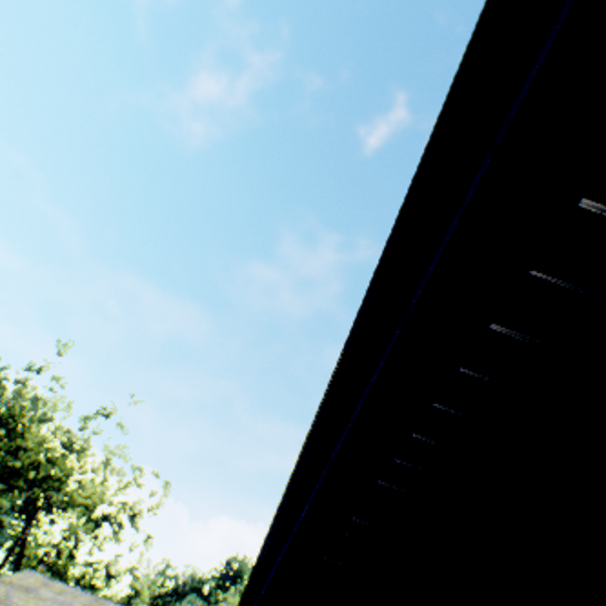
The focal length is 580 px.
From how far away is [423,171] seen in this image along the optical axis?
1.25 metres

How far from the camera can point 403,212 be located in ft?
4.44

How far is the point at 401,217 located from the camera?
1.37 m

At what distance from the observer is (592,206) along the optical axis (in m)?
1.19
